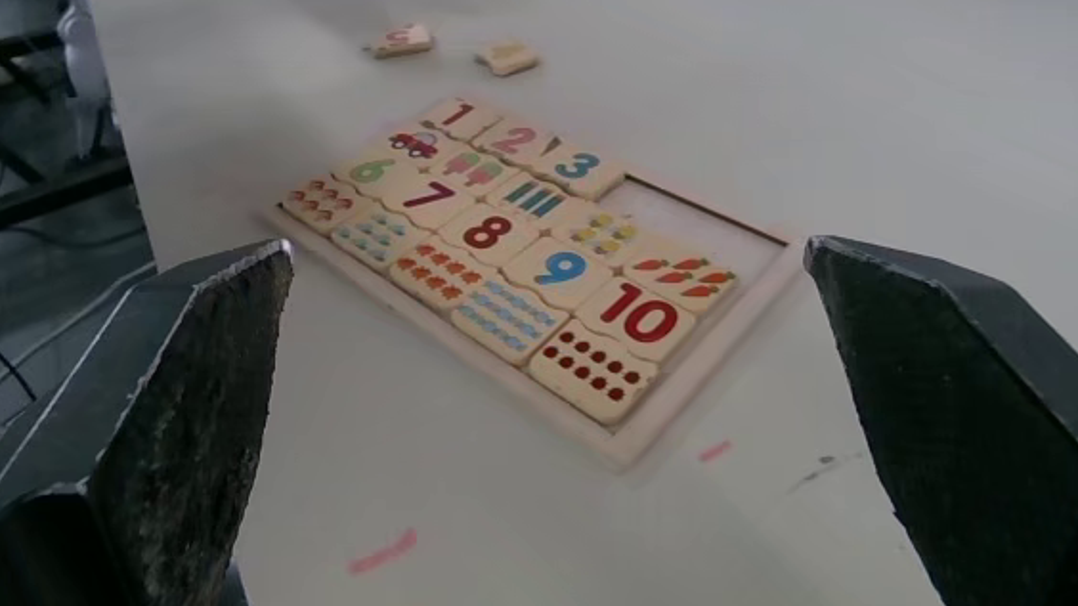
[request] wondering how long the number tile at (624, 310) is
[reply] 3.4 cm
